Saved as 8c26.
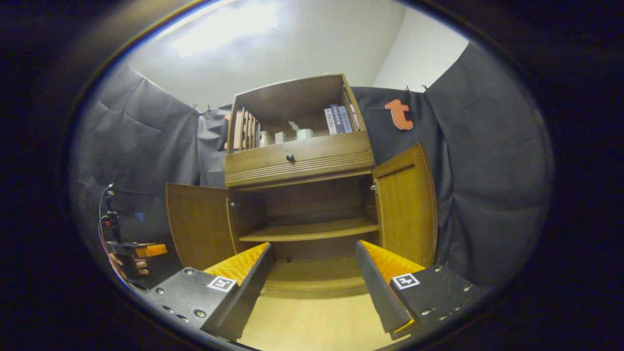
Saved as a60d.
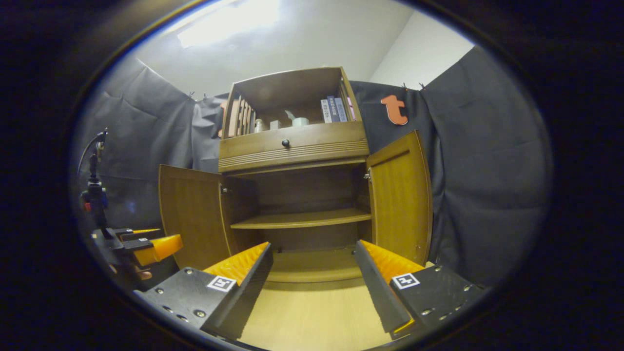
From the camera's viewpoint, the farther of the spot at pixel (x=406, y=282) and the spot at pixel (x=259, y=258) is the spot at pixel (x=259, y=258).
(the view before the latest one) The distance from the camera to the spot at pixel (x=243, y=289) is 6.0 centimetres.
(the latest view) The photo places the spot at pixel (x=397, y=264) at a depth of 8.1 centimetres.
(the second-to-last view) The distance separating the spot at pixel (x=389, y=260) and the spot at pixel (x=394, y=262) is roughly 0.5 centimetres.
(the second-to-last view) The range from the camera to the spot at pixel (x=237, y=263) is 8.8 centimetres.
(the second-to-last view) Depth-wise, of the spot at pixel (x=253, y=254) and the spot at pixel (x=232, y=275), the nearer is the spot at pixel (x=232, y=275).
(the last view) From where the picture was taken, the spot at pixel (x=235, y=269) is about 7.8 centimetres away.
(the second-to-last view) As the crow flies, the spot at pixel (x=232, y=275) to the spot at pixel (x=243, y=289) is 1.7 centimetres.
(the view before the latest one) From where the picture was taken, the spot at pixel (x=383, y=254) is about 10.0 centimetres away.
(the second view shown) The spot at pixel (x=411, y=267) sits 7.3 centimetres from the camera.
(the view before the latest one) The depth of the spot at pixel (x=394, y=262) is 8.6 centimetres.
